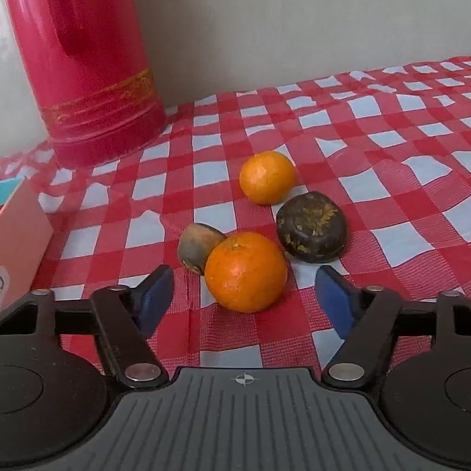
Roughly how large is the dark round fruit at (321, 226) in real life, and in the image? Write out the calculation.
Physical size ≈ 4.0 cm
Endpoints: (277, 231), (346, 224)
Apparent size = √((346 - 277)² + (231 - 224)²) = 69 px
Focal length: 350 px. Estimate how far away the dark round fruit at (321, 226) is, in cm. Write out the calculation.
Distance = focal length · physical size / apparent size = 350 · 4.0 / 69 = 20.3 cm
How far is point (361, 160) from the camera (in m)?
0.27
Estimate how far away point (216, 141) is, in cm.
34.7
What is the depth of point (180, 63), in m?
0.46
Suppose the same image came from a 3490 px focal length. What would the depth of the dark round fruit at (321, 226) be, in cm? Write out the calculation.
Distance = focal length · physical size / apparent size = 3490 · 4.0 / 69 = 202.3 cm
